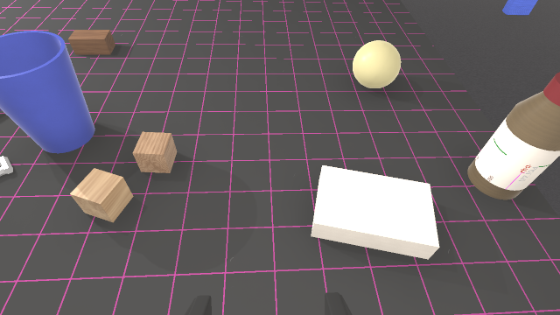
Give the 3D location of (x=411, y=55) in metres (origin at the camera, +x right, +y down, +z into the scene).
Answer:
(0.192, -0.149, 0.462)

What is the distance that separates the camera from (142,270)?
0.239 meters

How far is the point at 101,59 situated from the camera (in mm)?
424

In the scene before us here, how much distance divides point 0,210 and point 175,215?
0.147 meters

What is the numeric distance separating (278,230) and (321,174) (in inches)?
2.40

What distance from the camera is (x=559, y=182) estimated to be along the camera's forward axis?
1.310 m

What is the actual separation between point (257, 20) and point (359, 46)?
6.72 inches

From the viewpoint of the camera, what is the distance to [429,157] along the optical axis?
0.328 m

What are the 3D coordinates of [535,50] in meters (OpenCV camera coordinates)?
(1.644, -0.691, 2.039)

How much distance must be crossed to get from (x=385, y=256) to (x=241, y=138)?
18.0 cm

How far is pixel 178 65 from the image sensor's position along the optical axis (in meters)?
0.422

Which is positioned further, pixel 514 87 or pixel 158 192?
pixel 514 87

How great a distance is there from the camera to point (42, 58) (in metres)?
0.297

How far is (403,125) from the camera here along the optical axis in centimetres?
35.9

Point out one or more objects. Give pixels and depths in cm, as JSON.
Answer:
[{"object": "box", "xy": [375, 212], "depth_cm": 25.4}, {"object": "ball", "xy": [376, 64], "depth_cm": 36.2}, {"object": "cup", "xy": [43, 91], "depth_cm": 25.8}, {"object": "bottle", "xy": [520, 145], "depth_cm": 25.5}, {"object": "block", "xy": [92, 42], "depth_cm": 41.8}, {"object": "cube", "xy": [102, 194], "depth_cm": 24.9}]

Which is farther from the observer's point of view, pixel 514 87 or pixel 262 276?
pixel 514 87

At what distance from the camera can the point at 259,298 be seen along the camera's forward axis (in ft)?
0.750

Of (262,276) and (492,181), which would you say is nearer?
(262,276)
